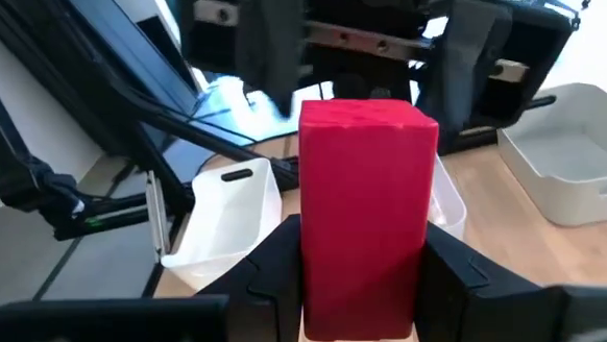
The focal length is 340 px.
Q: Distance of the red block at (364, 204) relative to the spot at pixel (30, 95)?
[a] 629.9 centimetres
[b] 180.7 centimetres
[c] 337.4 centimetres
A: c
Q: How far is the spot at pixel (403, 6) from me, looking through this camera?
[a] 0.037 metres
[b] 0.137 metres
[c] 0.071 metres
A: b
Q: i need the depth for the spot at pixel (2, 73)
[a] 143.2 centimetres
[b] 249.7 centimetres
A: b
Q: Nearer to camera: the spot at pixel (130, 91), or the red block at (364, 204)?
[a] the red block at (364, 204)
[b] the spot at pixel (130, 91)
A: a
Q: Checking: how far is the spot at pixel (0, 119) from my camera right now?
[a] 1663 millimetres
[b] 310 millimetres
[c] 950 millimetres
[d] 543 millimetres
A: d
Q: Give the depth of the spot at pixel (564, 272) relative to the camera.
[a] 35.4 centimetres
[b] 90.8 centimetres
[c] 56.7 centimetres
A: a
